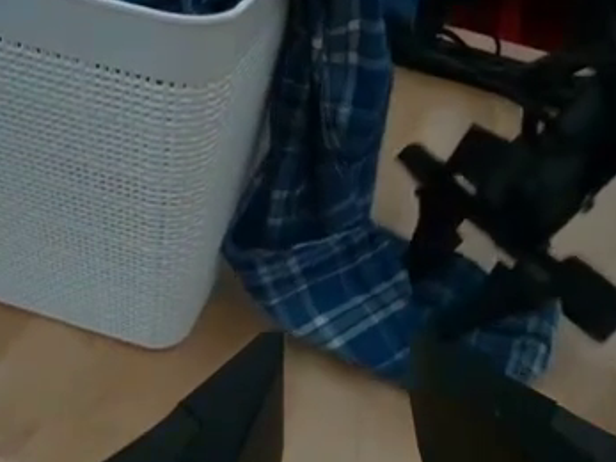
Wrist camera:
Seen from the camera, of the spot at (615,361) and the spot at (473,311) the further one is the spot at (615,361).
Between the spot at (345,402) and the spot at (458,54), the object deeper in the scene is the spot at (458,54).
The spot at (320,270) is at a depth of 36.6 centimetres.
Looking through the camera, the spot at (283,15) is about 28.0 centimetres away.
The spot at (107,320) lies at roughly 33.4 centimetres from the camera.
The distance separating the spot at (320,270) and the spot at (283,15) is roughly 15.6 centimetres.
